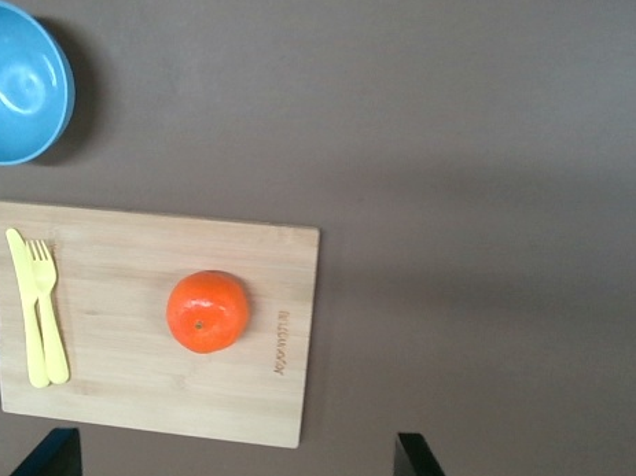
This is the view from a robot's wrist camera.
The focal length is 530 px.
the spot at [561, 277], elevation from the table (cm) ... 0.0
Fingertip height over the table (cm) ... 36.5
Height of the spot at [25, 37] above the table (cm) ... 2.7
